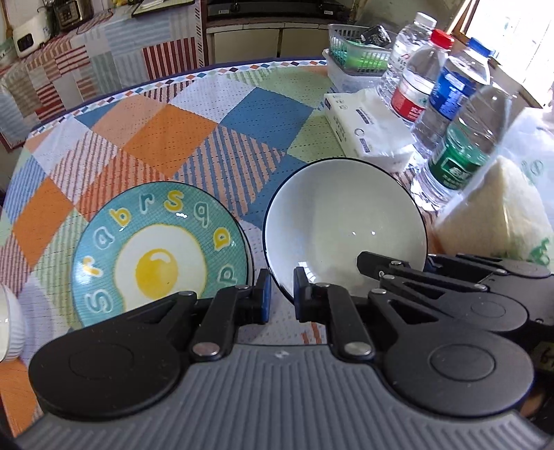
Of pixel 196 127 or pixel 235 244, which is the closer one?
pixel 235 244

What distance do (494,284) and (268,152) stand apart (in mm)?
318

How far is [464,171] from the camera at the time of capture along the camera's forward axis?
243 millimetres

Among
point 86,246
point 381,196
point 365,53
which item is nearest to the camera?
point 381,196

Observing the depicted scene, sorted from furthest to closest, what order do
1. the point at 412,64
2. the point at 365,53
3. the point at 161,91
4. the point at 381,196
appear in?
the point at 161,91 → the point at 365,53 → the point at 412,64 → the point at 381,196

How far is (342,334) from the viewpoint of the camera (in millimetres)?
67

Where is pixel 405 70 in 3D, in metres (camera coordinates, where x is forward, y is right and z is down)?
(0.301, 0.181, -0.208)

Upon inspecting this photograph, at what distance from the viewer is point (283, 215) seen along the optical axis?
173 mm

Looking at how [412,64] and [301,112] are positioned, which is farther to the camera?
[301,112]

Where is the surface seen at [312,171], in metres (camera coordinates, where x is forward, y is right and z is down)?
(0.180, 0.023, -0.030)

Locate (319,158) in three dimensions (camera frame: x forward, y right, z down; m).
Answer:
(0.364, 0.056, -0.081)

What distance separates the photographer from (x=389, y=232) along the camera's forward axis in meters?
0.181

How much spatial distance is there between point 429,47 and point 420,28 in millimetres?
55

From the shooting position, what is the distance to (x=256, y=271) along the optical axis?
27.6 cm

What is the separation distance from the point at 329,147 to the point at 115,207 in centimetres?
30.5

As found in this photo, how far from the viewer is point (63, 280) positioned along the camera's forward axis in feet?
0.798

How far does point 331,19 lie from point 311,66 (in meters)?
0.883

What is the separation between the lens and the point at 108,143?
0.357 meters

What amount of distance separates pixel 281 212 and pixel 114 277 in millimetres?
205

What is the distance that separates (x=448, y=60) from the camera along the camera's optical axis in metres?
0.216

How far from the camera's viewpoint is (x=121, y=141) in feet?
1.182

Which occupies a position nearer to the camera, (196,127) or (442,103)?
(442,103)

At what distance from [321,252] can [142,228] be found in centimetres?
20.7
